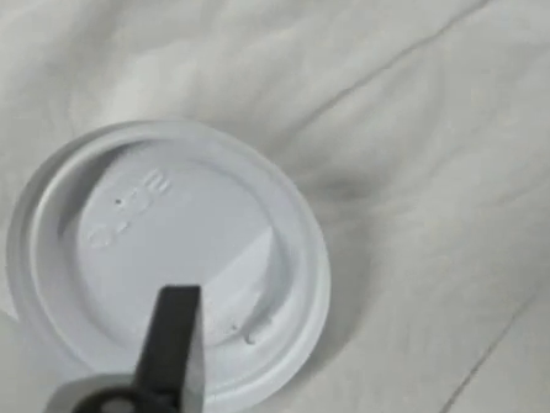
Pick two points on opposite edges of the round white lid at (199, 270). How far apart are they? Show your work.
Physical size: about 10.0 cm
Edge pixels: (12, 220), (328, 306)
Size in the image = sqrt((328 - 12)^2 + (306 - 220)^2) = 327 px
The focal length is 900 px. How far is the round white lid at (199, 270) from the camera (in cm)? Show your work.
Distance from the camera = focal length * physical size / size in the image = 900 * 10.0 / 327 = 27.5 cm
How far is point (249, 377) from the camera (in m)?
0.286
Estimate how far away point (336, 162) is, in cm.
25.8
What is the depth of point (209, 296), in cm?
27.8
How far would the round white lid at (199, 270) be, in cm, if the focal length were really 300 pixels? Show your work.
Distance from the camera = focal length * physical size / size in the image = 300 * 10.0 / 327 = 9.2 cm
